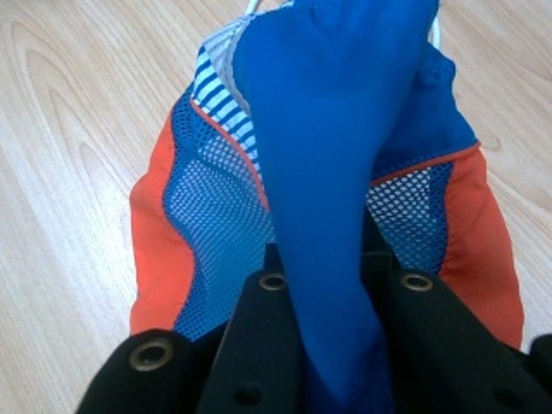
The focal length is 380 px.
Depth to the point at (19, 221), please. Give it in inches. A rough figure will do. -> approximately 10 inches
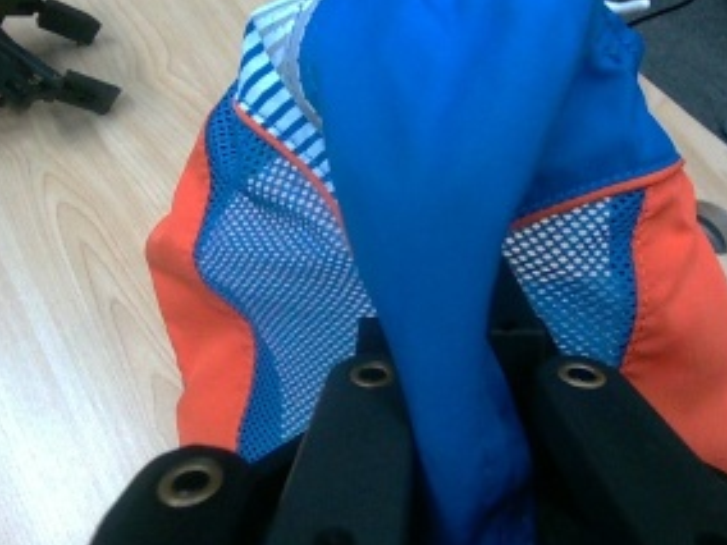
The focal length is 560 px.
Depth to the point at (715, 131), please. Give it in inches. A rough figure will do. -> approximately 51 inches
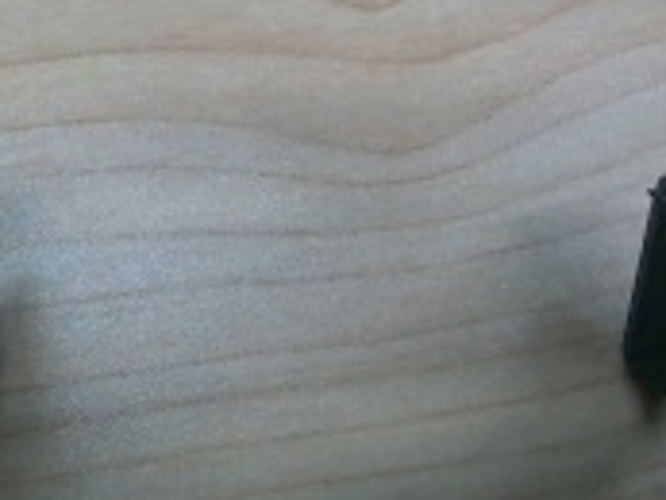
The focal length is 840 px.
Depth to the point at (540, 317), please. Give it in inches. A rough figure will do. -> approximately 5 inches
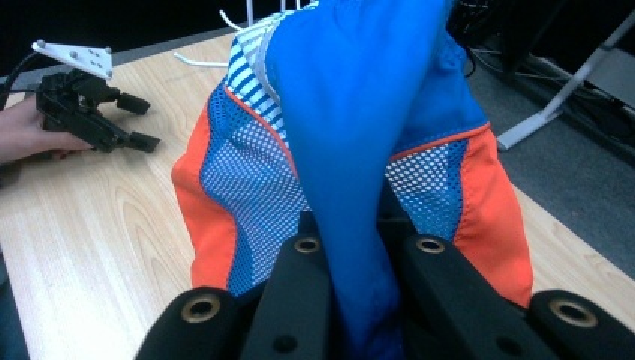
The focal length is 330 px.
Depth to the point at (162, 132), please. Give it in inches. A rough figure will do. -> approximately 19 inches
